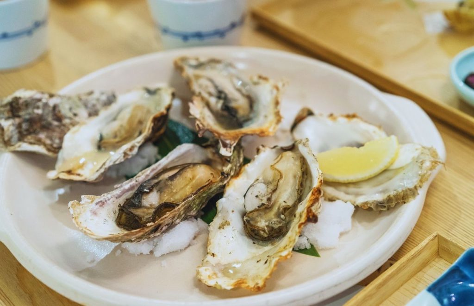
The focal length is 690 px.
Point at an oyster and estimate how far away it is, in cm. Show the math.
Location: (157, 195)
Endpoints: (82, 230), (241, 156)
Span in the image = sqrt((241 - 82)^2 + (230 - 156)^2) = 175 px
Real span ≈ 10.9 cm
Depth = focal length * real span / span in the image = 690 * 10.9 / 175 = 43.0 cm
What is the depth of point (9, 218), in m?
0.417
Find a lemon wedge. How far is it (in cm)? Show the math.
Location: (358, 160)
Endpoints: (321, 170), (397, 150)
Span in the image = sqrt((397 - 321)^2 + (170 - 150)^2) = 79 px
Real span ≈ 5.0 cm
Depth = focal length * real span / span in the image = 690 * 5.0 / 79 = 43.7 cm
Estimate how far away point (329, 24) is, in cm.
62.2
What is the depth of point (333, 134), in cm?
47.4
